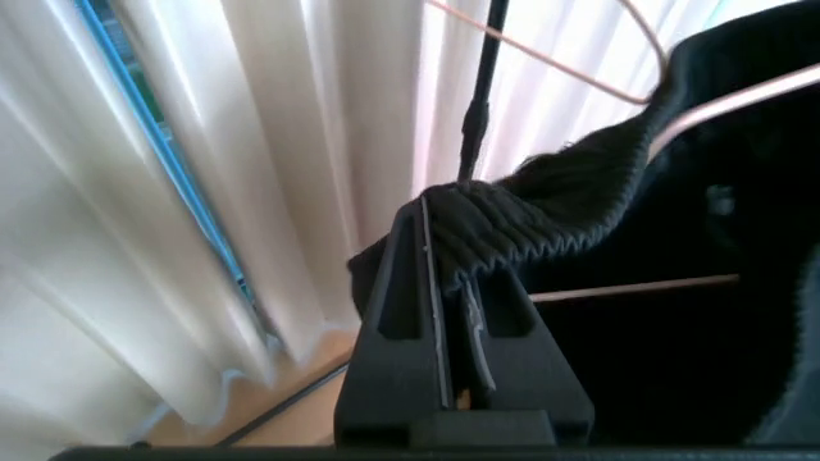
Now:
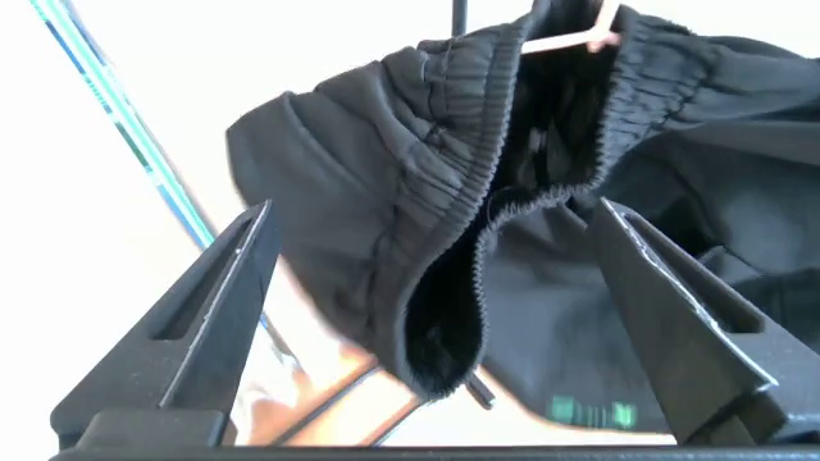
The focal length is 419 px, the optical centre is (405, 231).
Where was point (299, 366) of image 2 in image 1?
[282, 349]
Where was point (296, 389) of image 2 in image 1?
[278, 371]
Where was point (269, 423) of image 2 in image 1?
[248, 403]
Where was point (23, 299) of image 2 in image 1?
out of view
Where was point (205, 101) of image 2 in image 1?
[214, 62]
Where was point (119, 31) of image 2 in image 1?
out of view
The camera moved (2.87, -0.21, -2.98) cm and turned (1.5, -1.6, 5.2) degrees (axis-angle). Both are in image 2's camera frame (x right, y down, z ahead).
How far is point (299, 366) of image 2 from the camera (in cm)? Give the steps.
Match in image 1: (282, 349)
Lens distortion: small
Corrected for the turn = (282, 349) rotated by (-1.5, 1.6, -5.2) degrees = (305, 370)
Shift in x = 305 − 299 = 6 px, too small to triangulate
Estimated depth ≈ 126.2 cm
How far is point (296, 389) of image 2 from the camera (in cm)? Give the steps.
Match in image 1: (278, 371)
Lens distortion: small
Corrected for the turn = (278, 371) rotated by (-1.5, 1.6, -5.2) degrees = (303, 393)
Shift in x = 303 − 296 = 7 px, too small to triangulate
Estimated depth ≈ 124.8 cm
